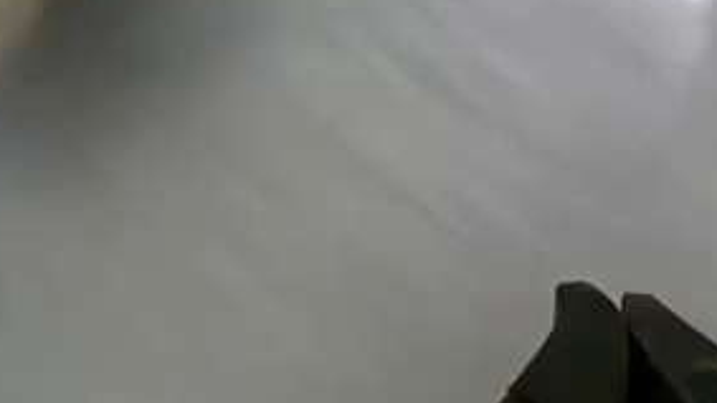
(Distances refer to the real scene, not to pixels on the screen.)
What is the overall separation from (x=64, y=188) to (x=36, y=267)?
0.019 meters

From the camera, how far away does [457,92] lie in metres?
0.174

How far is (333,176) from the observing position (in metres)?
0.182

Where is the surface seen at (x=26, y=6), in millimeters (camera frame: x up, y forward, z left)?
(44, 201, 72)

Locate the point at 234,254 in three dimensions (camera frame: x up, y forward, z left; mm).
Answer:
(-12, 189, 26)

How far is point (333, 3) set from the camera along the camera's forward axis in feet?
0.594

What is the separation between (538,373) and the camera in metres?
0.076

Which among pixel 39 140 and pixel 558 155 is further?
pixel 39 140

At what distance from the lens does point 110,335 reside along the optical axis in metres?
0.197

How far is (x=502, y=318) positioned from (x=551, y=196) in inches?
1.11

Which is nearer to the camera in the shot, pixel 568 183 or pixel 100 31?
pixel 568 183

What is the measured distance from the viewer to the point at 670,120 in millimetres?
161

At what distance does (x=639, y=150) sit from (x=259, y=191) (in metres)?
0.083

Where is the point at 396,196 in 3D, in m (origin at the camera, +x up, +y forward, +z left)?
(0.001, 0.178, -0.009)

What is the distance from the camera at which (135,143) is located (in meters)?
0.195

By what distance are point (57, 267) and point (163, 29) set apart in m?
0.058

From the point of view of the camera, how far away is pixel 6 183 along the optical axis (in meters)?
0.203

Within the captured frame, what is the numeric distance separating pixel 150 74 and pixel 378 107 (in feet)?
0.170

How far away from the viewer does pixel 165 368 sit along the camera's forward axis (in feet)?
0.636

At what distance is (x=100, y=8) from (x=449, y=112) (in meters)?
0.082

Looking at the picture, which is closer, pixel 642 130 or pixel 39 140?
pixel 642 130
